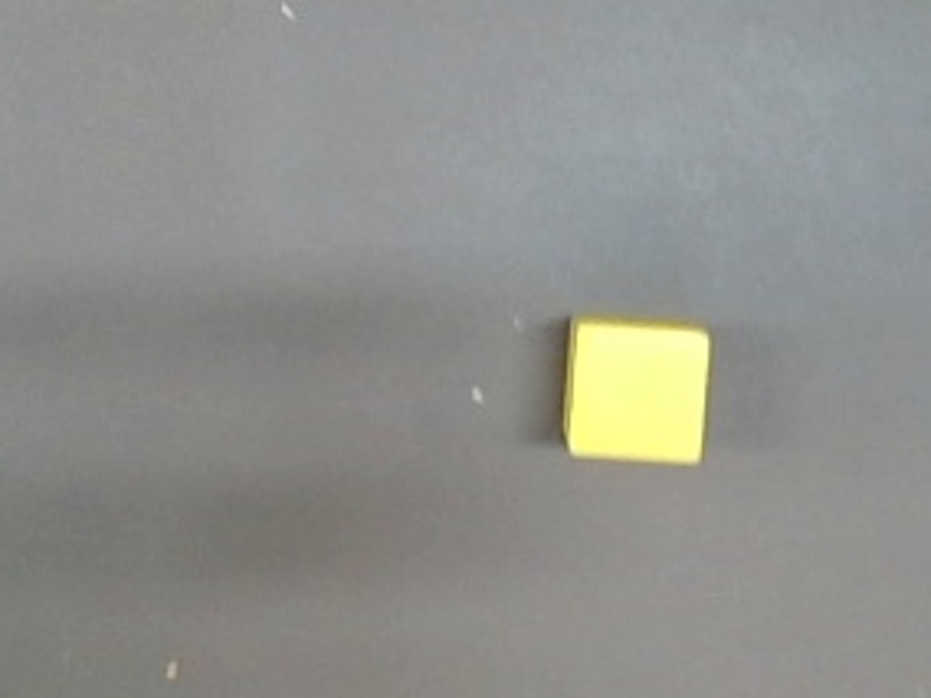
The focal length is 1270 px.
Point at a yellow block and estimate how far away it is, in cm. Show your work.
Location: (637, 391)
Edge pixels: (566, 387), (706, 396)
Span in pixels = sqrt((706 - 566)^2 + (396 - 387)^2) = 140 px
Real span ≈ 5.2 cm
Distance = focal length * real span / span in pixels = 1270 * 5.2 / 140 = 47.2 cm
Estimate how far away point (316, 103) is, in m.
0.507
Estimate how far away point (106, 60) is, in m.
0.506
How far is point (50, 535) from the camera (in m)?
0.524
